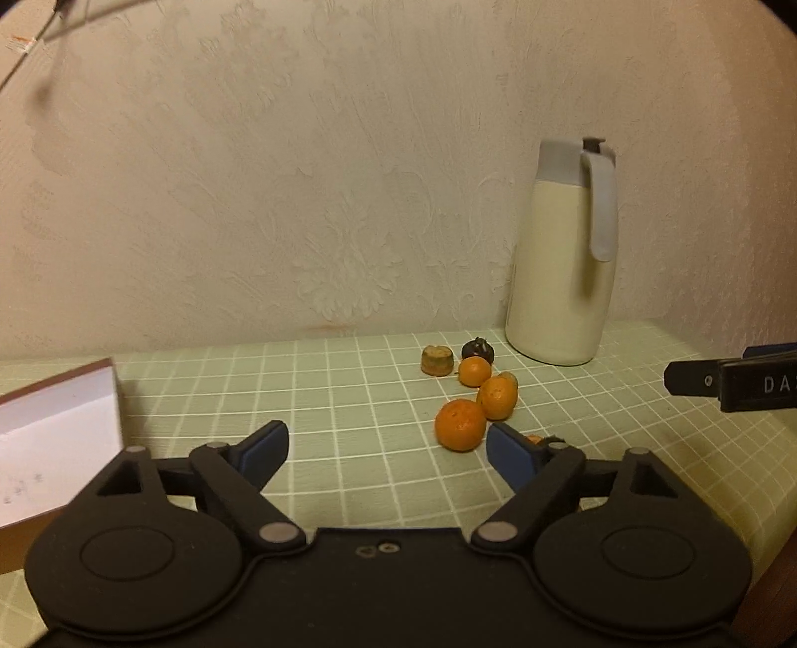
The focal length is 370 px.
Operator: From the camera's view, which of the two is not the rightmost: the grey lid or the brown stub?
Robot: The brown stub
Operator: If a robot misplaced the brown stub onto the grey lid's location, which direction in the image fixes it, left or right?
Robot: Left
